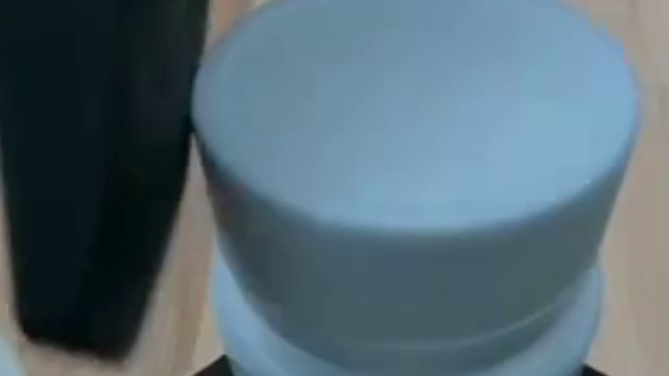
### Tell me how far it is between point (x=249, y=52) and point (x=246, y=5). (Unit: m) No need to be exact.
0.39 m

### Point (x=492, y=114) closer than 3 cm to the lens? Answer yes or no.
No

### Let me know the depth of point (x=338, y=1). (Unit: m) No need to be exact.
0.07 m

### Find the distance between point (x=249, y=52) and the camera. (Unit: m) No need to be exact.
0.06 m

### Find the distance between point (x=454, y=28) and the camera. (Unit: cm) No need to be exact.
7 cm

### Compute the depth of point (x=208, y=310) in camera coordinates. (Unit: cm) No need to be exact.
29 cm

